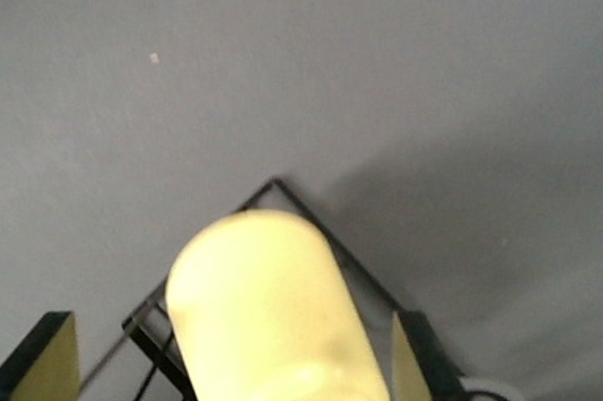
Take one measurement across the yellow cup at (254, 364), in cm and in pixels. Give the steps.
Real span ≈ 5.6 cm
Opposite edges: (192, 389), (361, 324)
Span in pixels = √((361 - 192)² + (389 - 324)²) = 181 px
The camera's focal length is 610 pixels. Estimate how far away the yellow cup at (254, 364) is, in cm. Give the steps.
Distance from the camera = focal length · real span / span in pixels = 610 · 5.6 / 181 = 18.9 cm
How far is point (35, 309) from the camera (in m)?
0.379
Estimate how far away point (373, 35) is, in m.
0.316
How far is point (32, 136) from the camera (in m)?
0.364
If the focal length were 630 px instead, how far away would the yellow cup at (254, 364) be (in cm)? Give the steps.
Distance from the camera = focal length · real span / span in pixels = 630 · 5.6 / 181 = 19.5 cm
